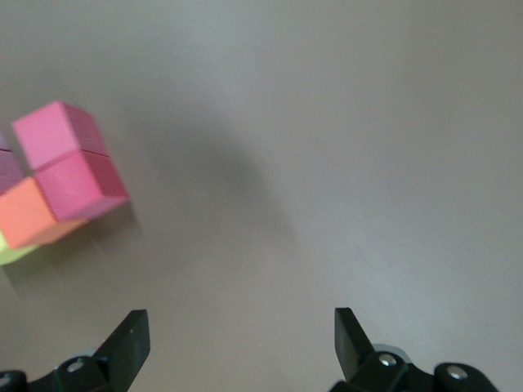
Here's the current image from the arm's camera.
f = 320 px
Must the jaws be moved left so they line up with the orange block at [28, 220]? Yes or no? Yes
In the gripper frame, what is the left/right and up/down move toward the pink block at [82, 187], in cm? Move 18.2 centimeters to the left and 5.0 centimeters up.
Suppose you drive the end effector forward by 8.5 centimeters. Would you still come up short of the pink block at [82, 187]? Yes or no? Yes
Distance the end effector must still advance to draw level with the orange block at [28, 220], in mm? About 180 millimeters, forward only.
